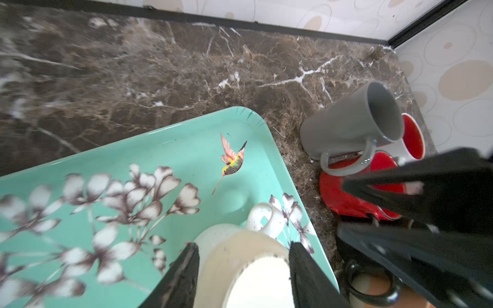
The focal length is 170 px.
If the hand sits mid-frame, which side of it, left or right, has more room to spare because of the grey mug at x=360, y=123? Format: JSON
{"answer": "left"}
In a list sorted by increasing x-coordinate, would an object exactly at the image centre come after or before the tray at x=93, y=234? Format: JSON
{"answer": "after"}
